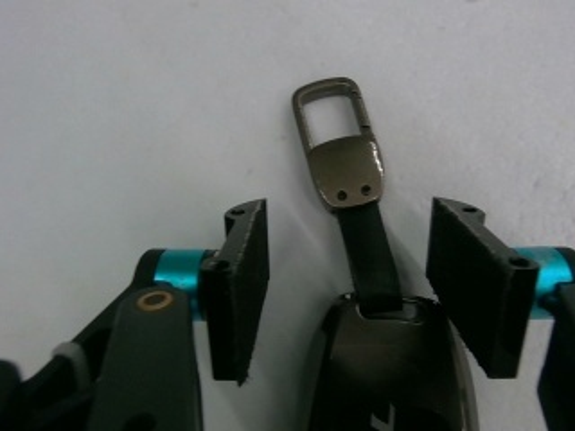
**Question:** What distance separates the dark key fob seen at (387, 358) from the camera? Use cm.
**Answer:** 8.7

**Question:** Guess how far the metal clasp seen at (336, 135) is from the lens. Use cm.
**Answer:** 11.9

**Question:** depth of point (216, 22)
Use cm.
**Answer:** 13.4

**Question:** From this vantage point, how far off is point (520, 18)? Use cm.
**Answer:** 12.4

